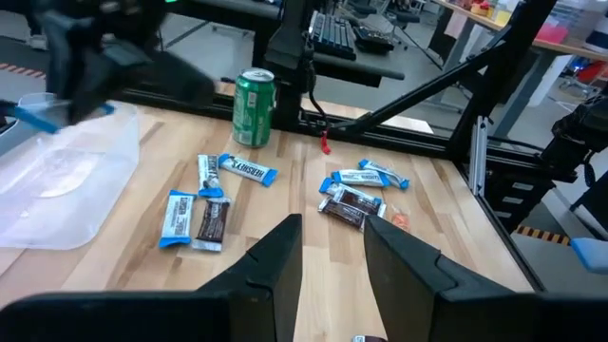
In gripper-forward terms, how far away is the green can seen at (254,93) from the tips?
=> 38.7 centimetres along the approach axis.
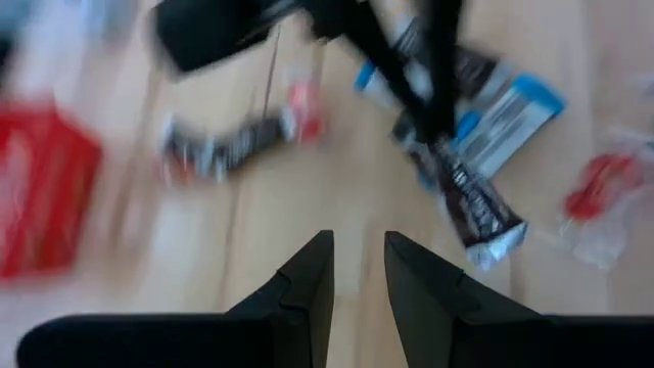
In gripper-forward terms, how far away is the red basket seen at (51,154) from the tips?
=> 15.2 centimetres along the approach axis.
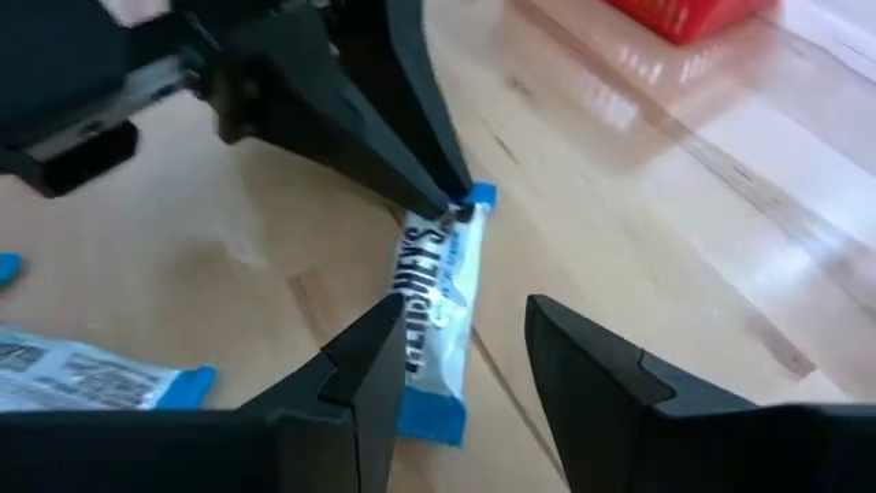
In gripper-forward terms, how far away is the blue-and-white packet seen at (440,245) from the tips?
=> 4.1 centimetres along the approach axis.
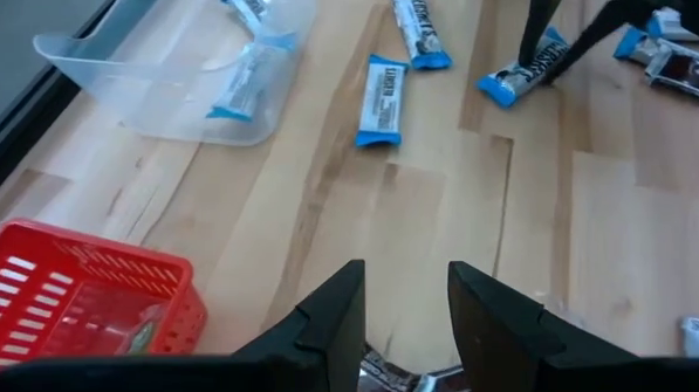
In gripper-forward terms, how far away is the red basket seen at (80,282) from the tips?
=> 10.7 centimetres along the approach axis.
